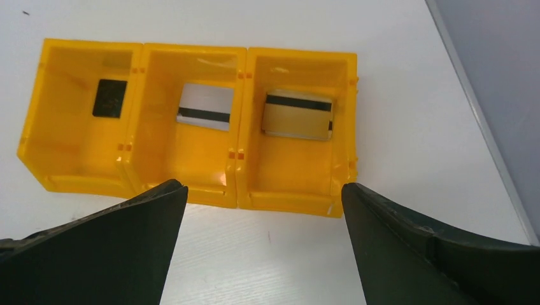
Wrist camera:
Operator: My fingers vs the dark strip near (274, 100): how far apart, left to right, in cm?
Robot: right: 1.1 cm
Operator: Report the depth value at the dark strip near (274, 100). Use cm.
Robot: about 36.2 cm
